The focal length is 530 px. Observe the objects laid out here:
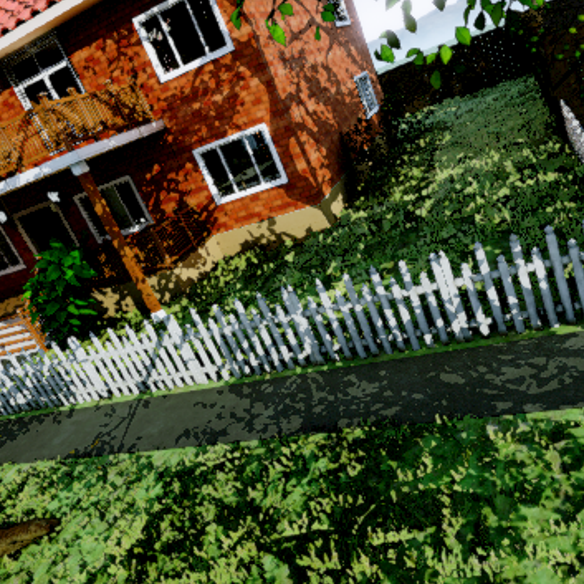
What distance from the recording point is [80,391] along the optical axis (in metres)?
9.29

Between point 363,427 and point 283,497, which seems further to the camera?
point 363,427

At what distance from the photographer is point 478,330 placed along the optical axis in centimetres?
649

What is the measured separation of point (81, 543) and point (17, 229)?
11944 mm

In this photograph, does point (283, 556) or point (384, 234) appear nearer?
point (283, 556)

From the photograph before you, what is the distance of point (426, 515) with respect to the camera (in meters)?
4.47

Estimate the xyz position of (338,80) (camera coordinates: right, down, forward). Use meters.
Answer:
(1.38, -6.25, 15.22)

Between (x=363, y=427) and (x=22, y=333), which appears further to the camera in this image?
(x=22, y=333)

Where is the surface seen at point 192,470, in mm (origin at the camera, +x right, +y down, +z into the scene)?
(-1128, 2040, 6271)

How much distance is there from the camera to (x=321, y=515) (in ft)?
16.2

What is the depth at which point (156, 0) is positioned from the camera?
36.3ft

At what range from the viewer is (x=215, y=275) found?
1254cm

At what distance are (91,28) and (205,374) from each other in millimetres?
8575

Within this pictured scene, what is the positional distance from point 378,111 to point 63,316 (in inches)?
509

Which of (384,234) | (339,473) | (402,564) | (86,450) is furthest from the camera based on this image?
(384,234)

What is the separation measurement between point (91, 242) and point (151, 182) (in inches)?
114

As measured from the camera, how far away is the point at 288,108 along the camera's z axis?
11.6 metres

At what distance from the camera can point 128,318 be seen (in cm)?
1254

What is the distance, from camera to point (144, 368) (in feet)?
30.6

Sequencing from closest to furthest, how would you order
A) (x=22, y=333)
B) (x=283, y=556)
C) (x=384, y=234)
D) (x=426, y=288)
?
1. (x=283, y=556)
2. (x=426, y=288)
3. (x=384, y=234)
4. (x=22, y=333)

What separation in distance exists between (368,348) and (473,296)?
1696 mm

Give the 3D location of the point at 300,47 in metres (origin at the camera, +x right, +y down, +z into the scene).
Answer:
(0.23, -6.17, 13.01)

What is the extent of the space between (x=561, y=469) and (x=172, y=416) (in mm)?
5168
